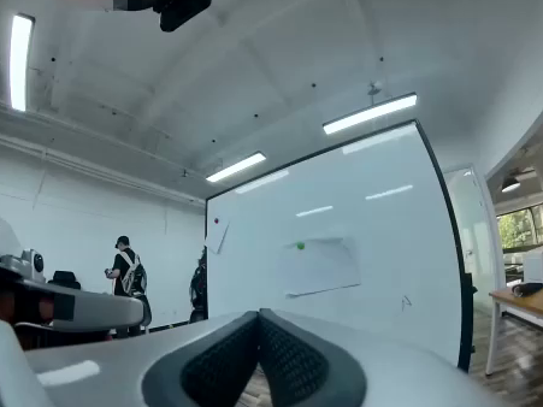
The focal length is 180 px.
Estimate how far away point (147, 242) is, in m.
3.01
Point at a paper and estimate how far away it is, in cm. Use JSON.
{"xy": [313, 266], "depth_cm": 68.1}
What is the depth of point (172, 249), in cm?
339.9
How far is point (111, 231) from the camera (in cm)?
254.6
